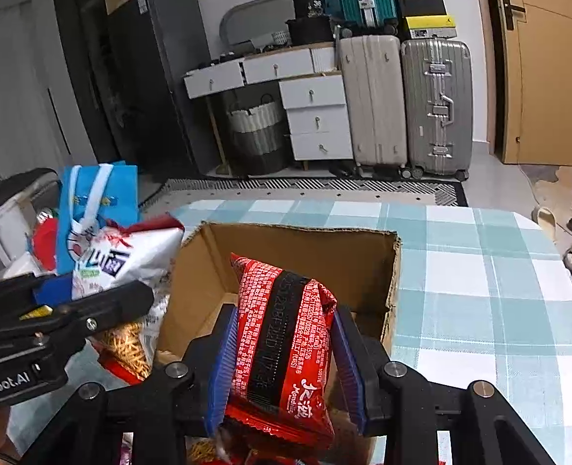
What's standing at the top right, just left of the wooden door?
A grey hard-shell suitcase.
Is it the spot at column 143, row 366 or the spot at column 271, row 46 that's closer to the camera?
spot at column 143, row 366
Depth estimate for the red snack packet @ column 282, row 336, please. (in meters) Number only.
0.12
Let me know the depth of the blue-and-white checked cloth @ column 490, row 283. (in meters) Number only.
0.29
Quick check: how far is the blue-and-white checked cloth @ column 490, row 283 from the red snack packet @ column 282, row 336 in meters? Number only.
0.30
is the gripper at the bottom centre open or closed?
It's closed around a red packet.
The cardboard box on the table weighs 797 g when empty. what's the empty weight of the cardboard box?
It weighs 797 g empty.
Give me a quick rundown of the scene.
A gripper is holding a shiny red packet with a dark band in front of an open cardboard box on a checked tablecloth. Another black gripper arm is at the left, next to a white and red packet. Behind the table there's a room with white drawers, luggage and a wooden door.
